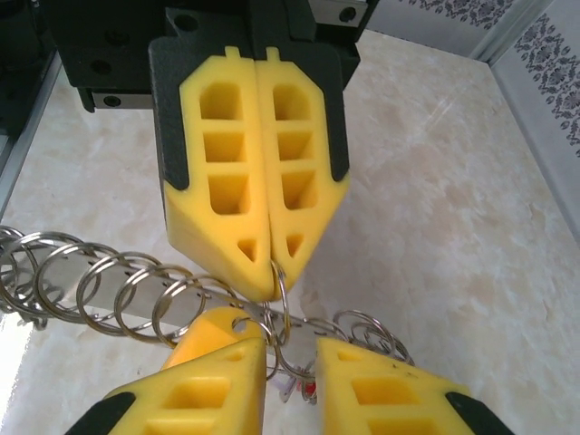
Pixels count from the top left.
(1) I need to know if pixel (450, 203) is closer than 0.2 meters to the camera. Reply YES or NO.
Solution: NO
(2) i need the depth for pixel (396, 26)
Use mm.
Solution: I'd estimate 695 millimeters.
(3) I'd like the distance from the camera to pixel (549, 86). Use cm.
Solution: About 63.1 centimeters from the camera.
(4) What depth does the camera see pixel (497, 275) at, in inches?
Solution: That's 17.4 inches.
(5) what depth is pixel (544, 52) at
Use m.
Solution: Its depth is about 0.648 meters.
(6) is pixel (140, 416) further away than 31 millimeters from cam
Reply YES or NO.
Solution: YES
